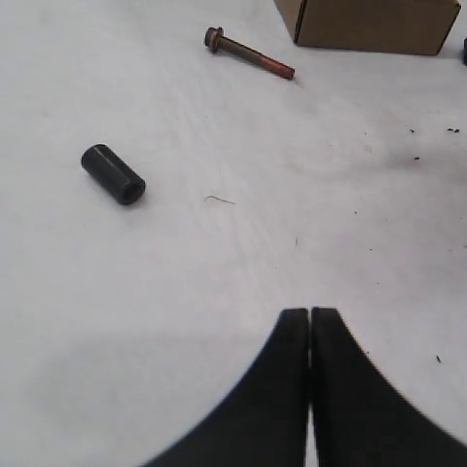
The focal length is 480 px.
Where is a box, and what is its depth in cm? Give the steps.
Position in the image: (366, 25)
Endpoints: (286, 28), (451, 28)
Span in pixels = 451 - 286 = 165 px
Real span ≈ 15.4 cm
Distance = focal length * real span / span in pixels = 480 * 15.4 / 165 = 44.8 cm
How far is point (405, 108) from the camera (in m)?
0.396
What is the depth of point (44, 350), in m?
0.206
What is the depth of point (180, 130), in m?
0.315
